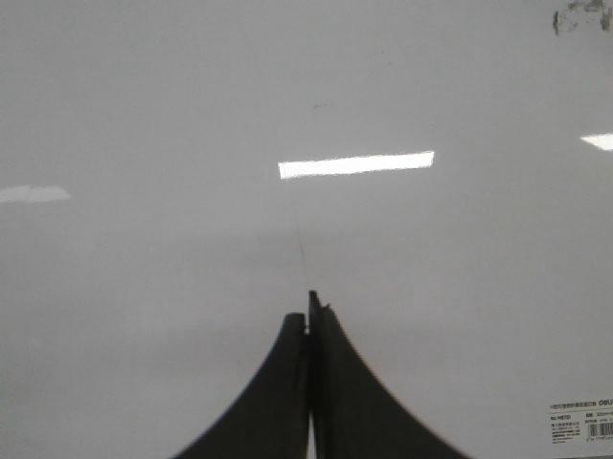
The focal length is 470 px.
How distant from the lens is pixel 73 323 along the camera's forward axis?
32.9cm

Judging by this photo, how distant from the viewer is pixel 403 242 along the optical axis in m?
0.316

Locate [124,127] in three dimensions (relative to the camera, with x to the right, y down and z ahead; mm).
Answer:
(-121, -61, 321)

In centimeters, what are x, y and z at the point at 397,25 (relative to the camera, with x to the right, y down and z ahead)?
(6.2, -12.6, 30.9)

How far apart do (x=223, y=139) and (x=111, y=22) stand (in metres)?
0.109

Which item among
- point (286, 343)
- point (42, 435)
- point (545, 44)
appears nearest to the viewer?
point (286, 343)

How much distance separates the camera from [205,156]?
0.318m

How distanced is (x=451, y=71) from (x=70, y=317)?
0.307 m

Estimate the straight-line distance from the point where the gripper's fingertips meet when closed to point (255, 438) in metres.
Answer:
0.052

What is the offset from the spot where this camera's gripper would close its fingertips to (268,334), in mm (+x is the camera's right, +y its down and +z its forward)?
(-27, 48, 208)

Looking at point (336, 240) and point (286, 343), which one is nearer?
point (286, 343)

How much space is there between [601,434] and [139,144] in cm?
37.1

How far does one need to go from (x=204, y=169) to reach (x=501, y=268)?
20.9 cm

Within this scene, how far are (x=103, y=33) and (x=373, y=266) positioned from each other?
0.786 ft

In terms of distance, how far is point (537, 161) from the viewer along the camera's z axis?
0.310m

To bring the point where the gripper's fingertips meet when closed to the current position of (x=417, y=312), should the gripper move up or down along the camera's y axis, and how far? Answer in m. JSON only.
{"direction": "down", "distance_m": 0.031}

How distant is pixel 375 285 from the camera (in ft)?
1.046

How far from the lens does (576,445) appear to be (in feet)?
1.064

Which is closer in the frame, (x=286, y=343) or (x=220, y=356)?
(x=286, y=343)

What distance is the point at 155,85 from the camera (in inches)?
12.54

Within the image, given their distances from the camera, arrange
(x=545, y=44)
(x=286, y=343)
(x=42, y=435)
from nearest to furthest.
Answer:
(x=286, y=343) → (x=545, y=44) → (x=42, y=435)

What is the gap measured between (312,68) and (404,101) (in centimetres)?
6.4

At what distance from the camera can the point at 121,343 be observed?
32.8 centimetres

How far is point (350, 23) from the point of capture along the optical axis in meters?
0.310

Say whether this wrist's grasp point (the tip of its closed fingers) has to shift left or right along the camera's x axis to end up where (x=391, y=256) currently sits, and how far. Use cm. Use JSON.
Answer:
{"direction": "right", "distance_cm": 5.6}

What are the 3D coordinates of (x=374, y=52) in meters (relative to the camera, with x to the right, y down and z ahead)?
(0.047, -0.109, 0.310)
